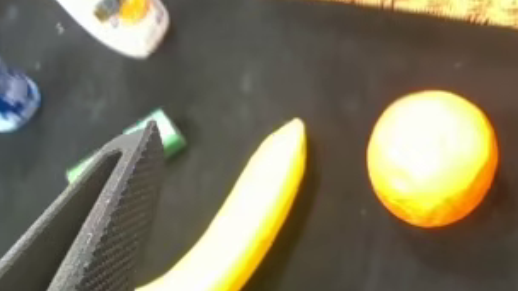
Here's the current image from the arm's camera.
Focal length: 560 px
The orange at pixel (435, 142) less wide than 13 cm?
yes
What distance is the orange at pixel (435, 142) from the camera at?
11.2 in
